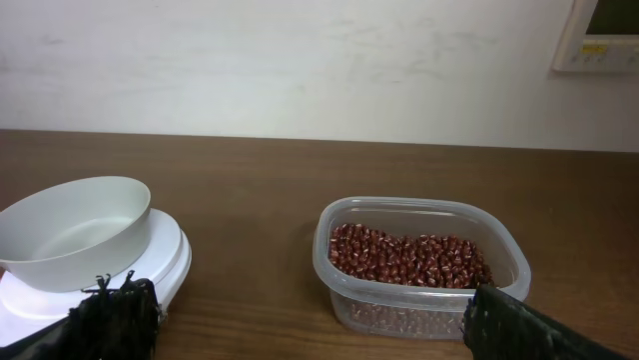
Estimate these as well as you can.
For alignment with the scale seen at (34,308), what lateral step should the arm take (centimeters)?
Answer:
Around 22 cm to the left.
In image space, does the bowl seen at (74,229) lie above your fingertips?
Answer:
Yes.
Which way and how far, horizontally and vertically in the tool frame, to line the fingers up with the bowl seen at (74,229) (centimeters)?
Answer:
Move the gripper 24 cm to the left and 11 cm down.
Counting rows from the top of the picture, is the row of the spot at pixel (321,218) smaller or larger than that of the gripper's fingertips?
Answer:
The row number is smaller for the spot at pixel (321,218).
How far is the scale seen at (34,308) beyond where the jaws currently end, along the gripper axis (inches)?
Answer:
About 4 in.
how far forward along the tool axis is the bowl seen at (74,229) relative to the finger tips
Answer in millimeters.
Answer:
About 195 mm along the axis.
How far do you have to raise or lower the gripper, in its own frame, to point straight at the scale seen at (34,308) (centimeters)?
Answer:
You'd move 12 cm down.
